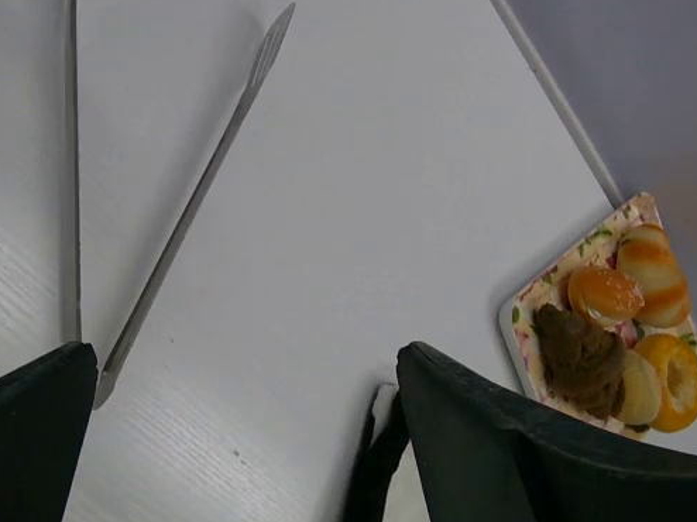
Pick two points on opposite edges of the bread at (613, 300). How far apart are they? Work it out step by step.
Actual size ≈ 6.9 cm
Endpoints: (570, 279), (637, 312)
Size in the image = √((637 − 570)² + (312 − 279)²) = 75 px
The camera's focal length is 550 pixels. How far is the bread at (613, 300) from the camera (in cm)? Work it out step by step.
Distance = focal length × actual size ÷ size in the image = 550 × 6.9 ÷ 75 = 50.6 cm
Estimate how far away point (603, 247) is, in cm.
55.3
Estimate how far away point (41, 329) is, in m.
0.286
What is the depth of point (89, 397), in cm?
14.9
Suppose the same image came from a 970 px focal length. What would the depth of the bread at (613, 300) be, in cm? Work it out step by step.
Distance = focal length × actual size ÷ size in the image = 970 × 6.9 ÷ 75 = 89.2 cm
